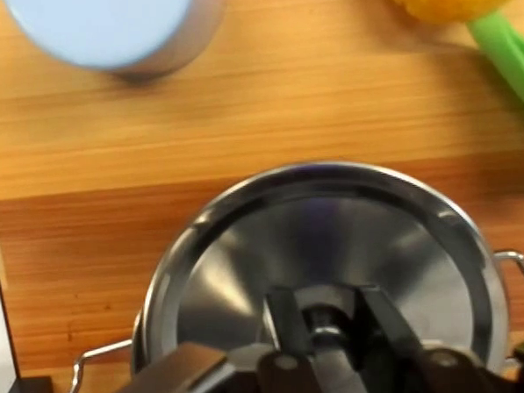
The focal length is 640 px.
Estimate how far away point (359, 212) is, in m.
0.171
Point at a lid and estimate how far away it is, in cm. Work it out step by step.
Location: (318, 227)
Opposite edges: (161, 260), (497, 267)
Apparent span = sqrt((497 - 161)^2 + (267 - 260)^2) = 336 px
Real span: about 8.9 cm
Depth = focal length * real span / apparent span = 640 * 8.9 / 336 = 17.0 cm
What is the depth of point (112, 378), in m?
0.224
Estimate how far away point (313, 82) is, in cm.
19.0
